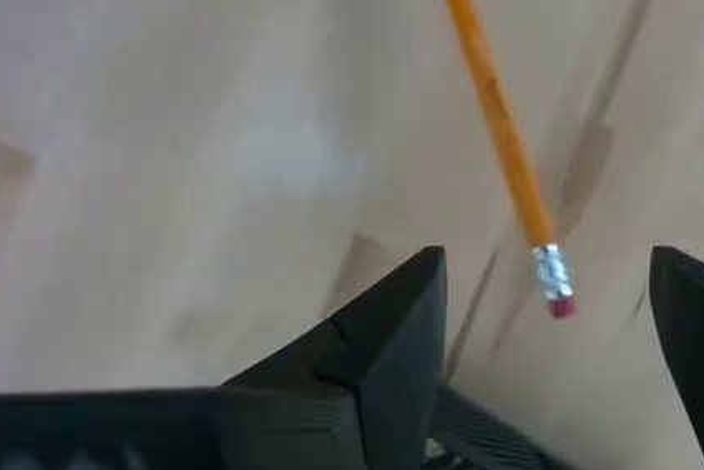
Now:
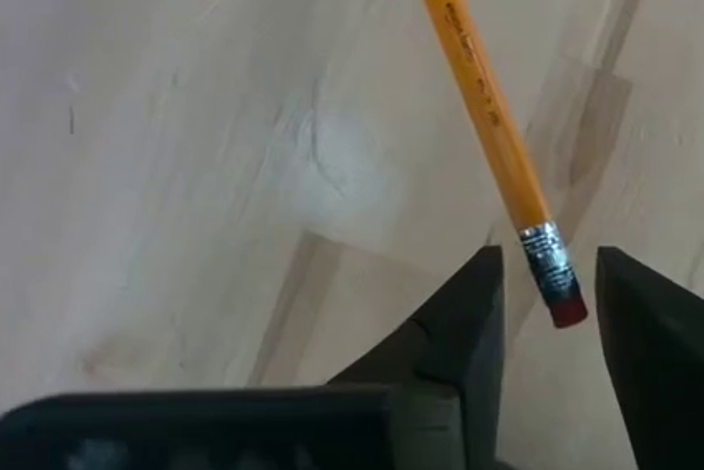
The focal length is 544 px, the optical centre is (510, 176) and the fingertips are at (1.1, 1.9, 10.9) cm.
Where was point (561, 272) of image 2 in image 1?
[560, 281]
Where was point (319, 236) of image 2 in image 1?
[368, 241]
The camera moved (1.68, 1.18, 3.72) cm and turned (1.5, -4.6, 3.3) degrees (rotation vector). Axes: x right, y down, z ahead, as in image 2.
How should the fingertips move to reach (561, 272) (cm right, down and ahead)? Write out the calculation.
In image 1: (560, 281)
Lens distortion: small
With the camera's turn undone = (560, 281) rotated by (-1.5, 4.6, -3.3) degrees = (611, 293)
Parallax in x = 611 - 561 = 50 px
Pixels from centre = 611 - 510 = 101 px
Depth = (focal length · move right - pixels from centre · move ahead) / parallax = (544 · 1.68 - 101 · 3.72) / 50 = (913.92 - 375.72) / 50 = 538.2 / 50 = 10.8 cm
Right of the camera = (x - centre x) · depth / focal length = (561 - 510) · 10.8 / 544 = 1.0 cm
Down from the camera = (y - centre y) · depth / focal length = (272 - 176) · 10.8 / 544 = 1.9 cm
Offset = (right, down, depth) - fingertips = (1.0, 1.9, 10.8) - (1.1, 1.9, 10.9) = (-0.1, 0.0, -0.1) cm
Would closing now pinch that exact spot? yes
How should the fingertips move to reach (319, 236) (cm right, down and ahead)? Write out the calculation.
In image 1: (368, 241)
Lens distortion: small
With the camera's turn undone = (368, 241) rotated by (-1.5, 4.6, -3.3) degrees = (418, 261)
Parallax in x = 418 - 319 = 99 px
Pixels from centre = 418 - 510 = -92 px
Depth = (focal length · move right - pixels from centre · move ahead) / parallax = (544 · 1.68 - (-92) · 3.72) / 99 = (913.92 - (-342.24)) / 99 = 1256.16 / 99 = 12.7 cm
Right of the camera = (x - centre x) · depth / focal length = (319 - 510) · 12.7 / 544 = -4.5 cm
Down from the camera = (y - centre y) · depth / focal length = (236 - 176) · 12.7 / 544 = 1.4 cm
Offset = (right, down, depth) - fingertips = (-4.5, 1.4, 12.7) - (1.1, 1.9, 10.9) = (-5.6, -0.5, 1.8) cm
Would closing now pinch that exact spot? no
